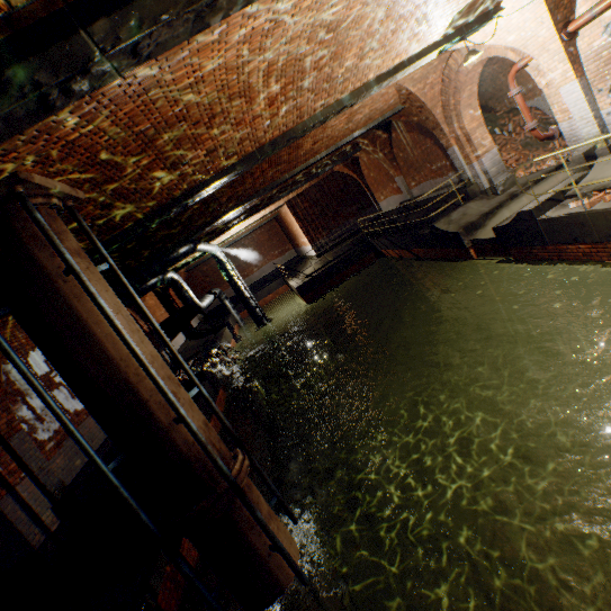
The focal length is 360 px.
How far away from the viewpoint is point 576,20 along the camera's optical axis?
6.99m

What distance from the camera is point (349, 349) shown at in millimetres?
20583

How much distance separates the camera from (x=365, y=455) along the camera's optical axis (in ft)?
43.0

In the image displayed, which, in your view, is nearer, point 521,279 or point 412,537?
point 412,537

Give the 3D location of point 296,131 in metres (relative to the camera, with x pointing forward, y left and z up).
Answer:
(6.91, 0.17, 3.45)

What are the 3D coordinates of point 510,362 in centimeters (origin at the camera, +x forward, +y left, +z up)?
(1204, -683, -188)

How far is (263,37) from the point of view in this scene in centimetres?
389

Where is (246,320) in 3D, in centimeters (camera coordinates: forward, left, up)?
(3002, 482, -113)

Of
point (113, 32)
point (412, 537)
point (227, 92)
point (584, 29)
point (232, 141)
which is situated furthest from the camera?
point (412, 537)

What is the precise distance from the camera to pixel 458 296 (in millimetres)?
14476

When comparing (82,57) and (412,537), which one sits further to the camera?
(412,537)

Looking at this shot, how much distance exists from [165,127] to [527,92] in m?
16.4

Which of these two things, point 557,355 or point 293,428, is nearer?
point 557,355

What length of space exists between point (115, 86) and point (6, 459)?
729 cm

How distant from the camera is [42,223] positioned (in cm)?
383

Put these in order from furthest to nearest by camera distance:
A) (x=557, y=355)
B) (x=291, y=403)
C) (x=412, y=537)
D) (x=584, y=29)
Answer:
(x=291, y=403), (x=557, y=355), (x=412, y=537), (x=584, y=29)

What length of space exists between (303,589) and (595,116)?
35.4 feet

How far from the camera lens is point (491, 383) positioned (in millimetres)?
12157

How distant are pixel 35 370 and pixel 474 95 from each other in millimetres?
15003

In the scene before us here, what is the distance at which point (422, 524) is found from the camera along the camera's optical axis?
9399 millimetres

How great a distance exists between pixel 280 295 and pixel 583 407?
23.1 m

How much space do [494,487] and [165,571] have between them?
7559 mm

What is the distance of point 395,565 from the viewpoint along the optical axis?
29.2ft
